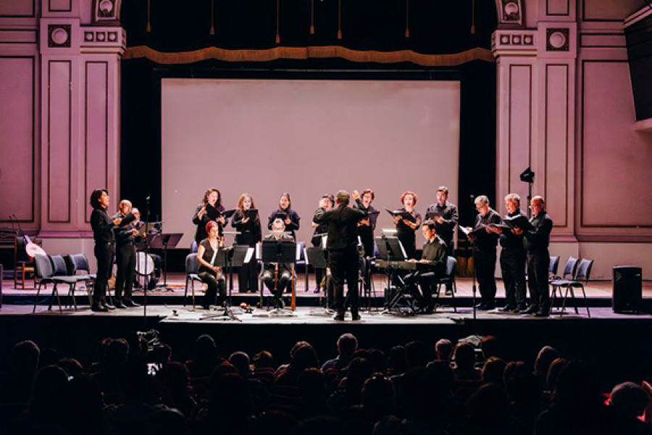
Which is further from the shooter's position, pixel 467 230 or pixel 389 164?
pixel 389 164

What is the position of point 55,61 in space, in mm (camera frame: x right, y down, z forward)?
(-4629, -2671, 12578)

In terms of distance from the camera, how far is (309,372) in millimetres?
3619

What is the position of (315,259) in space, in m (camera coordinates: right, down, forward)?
(-0.13, 0.52, 9.05)

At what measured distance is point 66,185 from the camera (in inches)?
496

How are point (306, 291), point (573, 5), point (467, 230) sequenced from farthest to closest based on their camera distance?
point (573, 5) > point (306, 291) > point (467, 230)

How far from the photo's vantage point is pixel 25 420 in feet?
10.6

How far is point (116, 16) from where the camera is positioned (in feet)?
41.8

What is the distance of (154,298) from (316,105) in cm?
533

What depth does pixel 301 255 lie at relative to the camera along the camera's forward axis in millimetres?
10484

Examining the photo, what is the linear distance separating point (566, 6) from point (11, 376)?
11.4 m

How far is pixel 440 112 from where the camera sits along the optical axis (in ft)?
44.9

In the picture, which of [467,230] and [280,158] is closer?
[467,230]

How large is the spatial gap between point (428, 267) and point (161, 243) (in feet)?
12.6

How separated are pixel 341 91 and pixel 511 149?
3.27 meters

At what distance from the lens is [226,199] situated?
44.9 ft

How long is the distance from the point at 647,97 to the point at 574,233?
2.57 metres

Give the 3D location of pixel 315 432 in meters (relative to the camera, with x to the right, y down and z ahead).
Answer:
(-0.04, 0.85, 2.90)

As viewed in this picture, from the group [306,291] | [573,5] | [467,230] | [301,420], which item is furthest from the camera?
[573,5]

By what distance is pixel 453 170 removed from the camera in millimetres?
13703

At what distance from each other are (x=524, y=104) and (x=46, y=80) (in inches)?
325

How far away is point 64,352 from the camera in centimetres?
841
